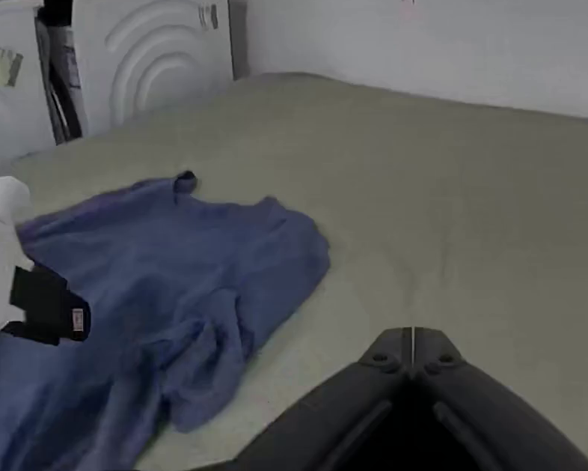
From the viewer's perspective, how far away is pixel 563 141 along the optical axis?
686mm

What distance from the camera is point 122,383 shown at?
0.34m

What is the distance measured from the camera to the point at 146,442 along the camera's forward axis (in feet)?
0.98

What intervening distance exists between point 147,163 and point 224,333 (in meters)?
0.45

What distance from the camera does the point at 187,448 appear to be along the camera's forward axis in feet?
0.96

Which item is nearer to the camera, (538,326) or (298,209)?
(538,326)

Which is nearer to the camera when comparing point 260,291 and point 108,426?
point 108,426

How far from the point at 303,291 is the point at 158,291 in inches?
6.00

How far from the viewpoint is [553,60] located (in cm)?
83.0

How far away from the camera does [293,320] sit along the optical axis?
0.39m

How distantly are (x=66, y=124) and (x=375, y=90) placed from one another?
84.1 centimetres

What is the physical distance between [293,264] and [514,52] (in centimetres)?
84.7

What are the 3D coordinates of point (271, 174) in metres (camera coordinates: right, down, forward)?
(-0.036, -0.090, 0.649)

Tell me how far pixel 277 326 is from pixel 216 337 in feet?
0.18

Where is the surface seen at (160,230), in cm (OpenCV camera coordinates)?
(-17.1, -0.2, 54.0)

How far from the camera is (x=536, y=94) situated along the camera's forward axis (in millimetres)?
902

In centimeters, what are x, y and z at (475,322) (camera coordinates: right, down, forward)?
(15.5, 8.2, 35.2)

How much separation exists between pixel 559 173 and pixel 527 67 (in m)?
0.48

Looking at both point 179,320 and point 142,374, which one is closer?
point 142,374

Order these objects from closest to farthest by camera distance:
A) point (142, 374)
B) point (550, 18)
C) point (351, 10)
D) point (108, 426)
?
point (108, 426), point (142, 374), point (550, 18), point (351, 10)

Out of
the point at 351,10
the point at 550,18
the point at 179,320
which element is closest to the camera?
the point at 179,320

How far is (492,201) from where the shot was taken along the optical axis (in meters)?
0.52

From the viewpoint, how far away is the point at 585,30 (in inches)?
29.32
